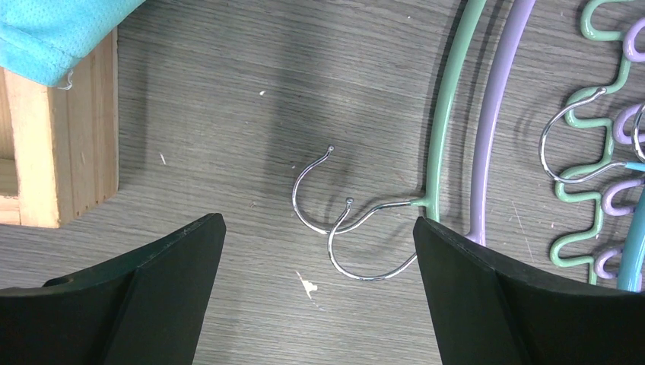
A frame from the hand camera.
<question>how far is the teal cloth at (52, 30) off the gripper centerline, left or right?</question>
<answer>Something like 9.5 cm to the left.</answer>
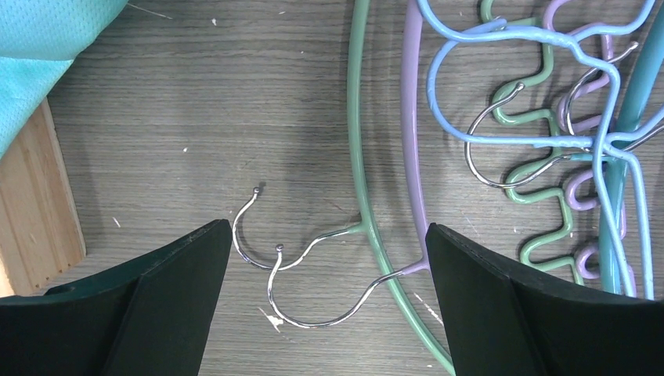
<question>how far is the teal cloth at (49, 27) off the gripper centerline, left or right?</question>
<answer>Something like 8.5 cm to the left.</answer>
